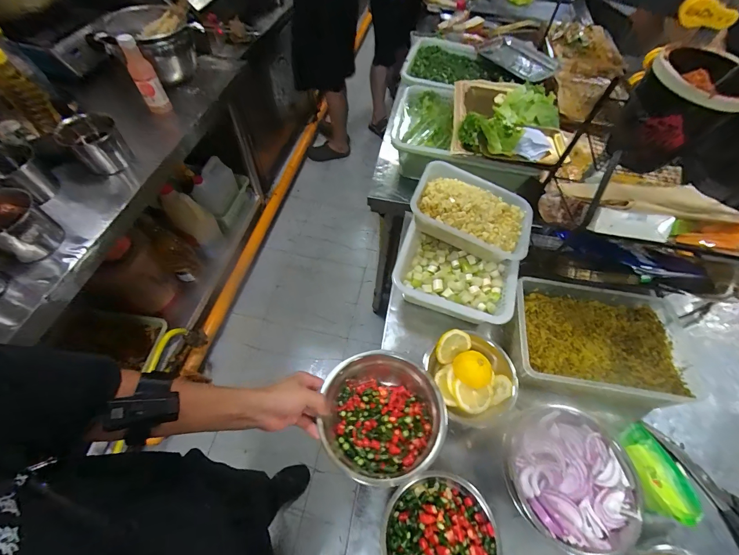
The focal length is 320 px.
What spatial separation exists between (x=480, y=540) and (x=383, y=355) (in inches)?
11.21

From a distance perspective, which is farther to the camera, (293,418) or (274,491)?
(274,491)

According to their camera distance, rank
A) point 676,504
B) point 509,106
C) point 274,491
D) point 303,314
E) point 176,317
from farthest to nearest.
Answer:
point 303,314
point 176,317
point 274,491
point 509,106
point 676,504

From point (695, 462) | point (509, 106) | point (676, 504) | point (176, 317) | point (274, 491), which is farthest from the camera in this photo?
point (176, 317)

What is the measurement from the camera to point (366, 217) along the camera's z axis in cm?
181.1

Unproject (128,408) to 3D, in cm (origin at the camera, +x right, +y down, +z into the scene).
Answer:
(-26.2, 14.2, 35.0)

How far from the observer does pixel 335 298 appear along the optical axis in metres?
1.633

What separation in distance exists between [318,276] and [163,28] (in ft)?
3.603

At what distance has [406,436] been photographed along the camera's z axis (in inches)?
19.39

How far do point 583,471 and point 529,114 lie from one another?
792mm

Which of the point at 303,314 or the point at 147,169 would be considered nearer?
the point at 147,169

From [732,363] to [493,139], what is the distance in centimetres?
66.4

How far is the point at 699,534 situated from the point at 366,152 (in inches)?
79.19

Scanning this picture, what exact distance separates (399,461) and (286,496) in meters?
0.837

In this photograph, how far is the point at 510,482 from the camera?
0.508 m

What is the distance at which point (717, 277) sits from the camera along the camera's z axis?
22.14 inches

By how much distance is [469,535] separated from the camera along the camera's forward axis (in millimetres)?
445

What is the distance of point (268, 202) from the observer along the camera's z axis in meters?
1.722

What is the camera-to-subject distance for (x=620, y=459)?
1.602ft

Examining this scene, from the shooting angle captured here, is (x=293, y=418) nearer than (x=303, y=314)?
Yes

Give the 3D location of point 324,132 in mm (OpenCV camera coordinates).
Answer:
(-294, -949, 2106)

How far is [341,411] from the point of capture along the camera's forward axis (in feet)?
1.722

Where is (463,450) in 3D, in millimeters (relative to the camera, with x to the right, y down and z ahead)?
(158, 292, 545)
